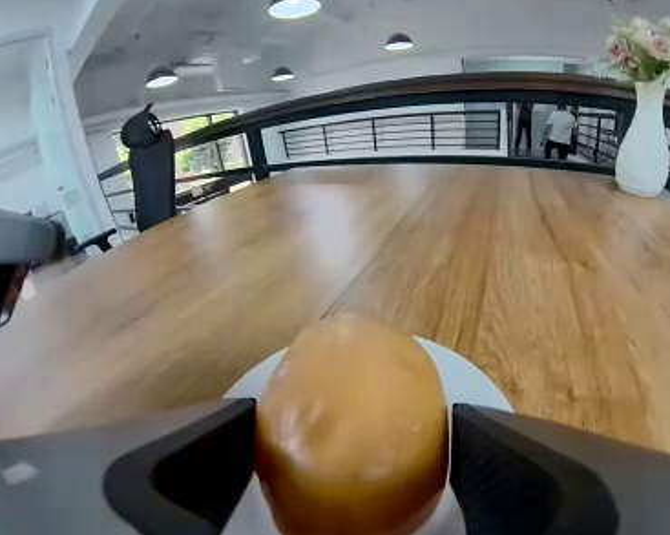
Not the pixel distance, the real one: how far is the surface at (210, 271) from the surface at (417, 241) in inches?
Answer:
9.6
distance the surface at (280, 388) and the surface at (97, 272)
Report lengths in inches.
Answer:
18.8
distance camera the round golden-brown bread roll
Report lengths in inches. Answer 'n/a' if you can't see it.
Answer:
2.8
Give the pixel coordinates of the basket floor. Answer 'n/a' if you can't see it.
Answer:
n/a
